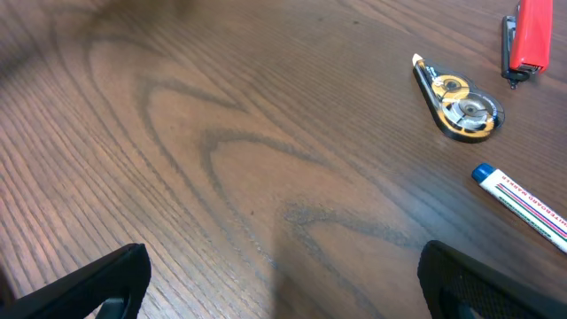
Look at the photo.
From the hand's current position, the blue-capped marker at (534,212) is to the right.
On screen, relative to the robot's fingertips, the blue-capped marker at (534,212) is higher.
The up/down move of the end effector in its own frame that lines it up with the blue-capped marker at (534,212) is 0.034 meters down.
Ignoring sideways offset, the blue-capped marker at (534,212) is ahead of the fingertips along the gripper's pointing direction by 0.078 meters.
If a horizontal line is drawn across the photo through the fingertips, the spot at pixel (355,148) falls above it.
